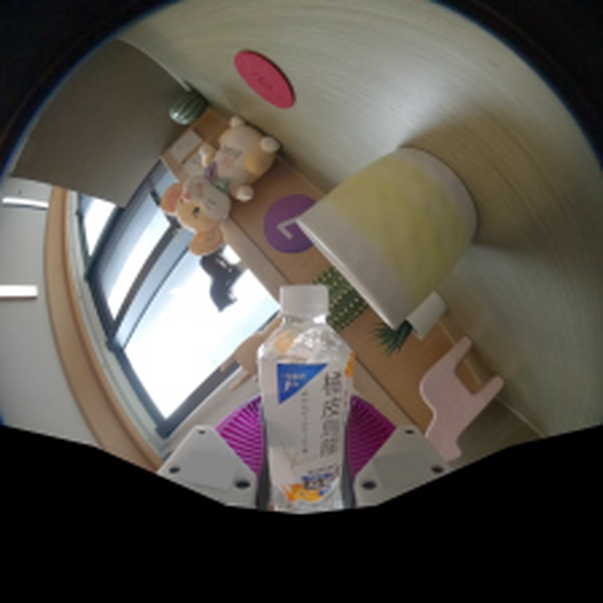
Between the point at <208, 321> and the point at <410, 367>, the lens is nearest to the point at <410, 367>.
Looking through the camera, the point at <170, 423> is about 113.9 cm away.
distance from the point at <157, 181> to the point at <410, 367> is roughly 173.4 cm
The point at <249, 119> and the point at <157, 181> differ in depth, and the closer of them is the point at <249, 119>.
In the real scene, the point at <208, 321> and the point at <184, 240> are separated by 47.7 cm, point to point.
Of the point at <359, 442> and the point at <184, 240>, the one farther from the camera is the point at <184, 240>.
